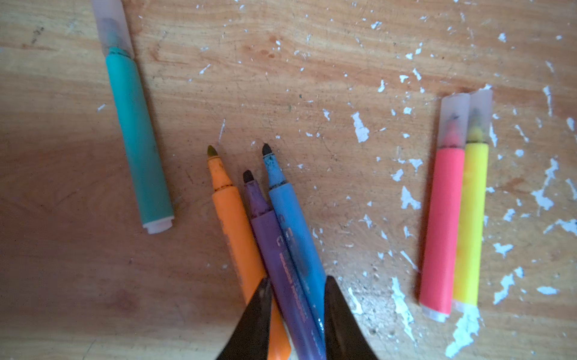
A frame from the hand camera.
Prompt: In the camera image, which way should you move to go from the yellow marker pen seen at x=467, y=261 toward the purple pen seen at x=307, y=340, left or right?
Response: Left

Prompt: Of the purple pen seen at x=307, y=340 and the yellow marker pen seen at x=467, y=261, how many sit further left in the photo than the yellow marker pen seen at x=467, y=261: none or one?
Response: One

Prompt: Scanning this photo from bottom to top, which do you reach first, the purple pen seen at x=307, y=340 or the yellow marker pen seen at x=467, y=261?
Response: The purple pen

